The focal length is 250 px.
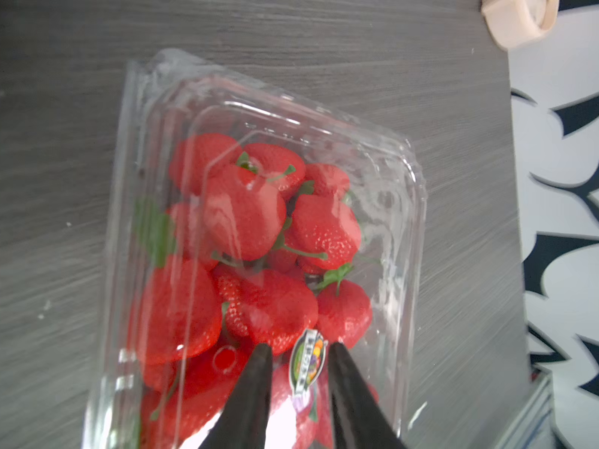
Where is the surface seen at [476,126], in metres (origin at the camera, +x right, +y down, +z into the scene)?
(0.226, -0.118, 0.321)

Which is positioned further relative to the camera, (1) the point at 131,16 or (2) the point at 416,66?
(2) the point at 416,66

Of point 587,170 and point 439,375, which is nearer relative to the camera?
point 439,375

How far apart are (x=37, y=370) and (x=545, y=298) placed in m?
0.669

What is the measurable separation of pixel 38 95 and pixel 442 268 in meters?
0.365

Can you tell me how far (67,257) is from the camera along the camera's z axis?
5.05 inches

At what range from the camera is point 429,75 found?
270 mm

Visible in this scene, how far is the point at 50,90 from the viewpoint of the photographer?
120 millimetres

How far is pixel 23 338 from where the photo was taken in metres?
0.122

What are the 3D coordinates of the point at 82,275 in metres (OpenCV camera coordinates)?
(-0.115, 0.025, 0.132)

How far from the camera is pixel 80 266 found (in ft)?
0.430

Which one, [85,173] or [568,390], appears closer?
[85,173]

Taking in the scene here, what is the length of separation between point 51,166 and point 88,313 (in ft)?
0.242

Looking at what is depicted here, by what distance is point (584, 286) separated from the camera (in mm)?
414

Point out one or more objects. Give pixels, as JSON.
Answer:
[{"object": "small round printed sticker", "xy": [310, 359]}]

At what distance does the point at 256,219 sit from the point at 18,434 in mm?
154

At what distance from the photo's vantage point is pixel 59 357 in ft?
0.425

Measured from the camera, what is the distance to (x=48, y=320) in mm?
126
